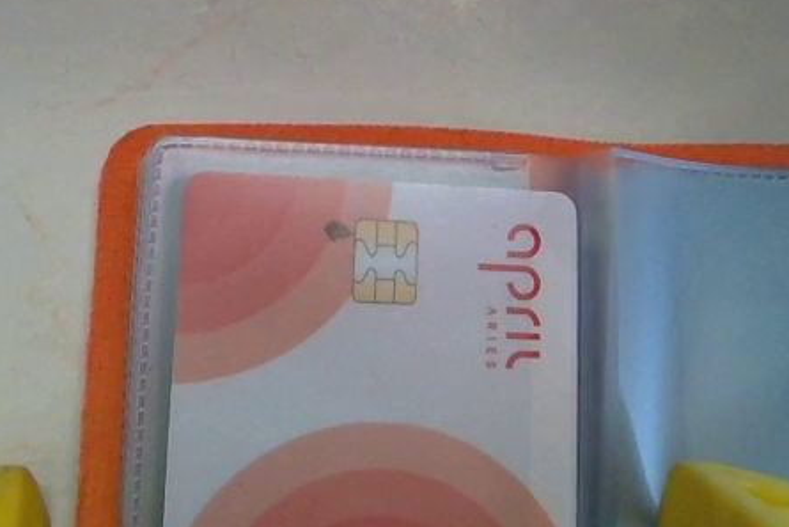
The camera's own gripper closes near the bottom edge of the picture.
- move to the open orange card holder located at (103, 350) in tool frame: 3 centimeters to the left / 2 centimeters up / 1 centimeter forward
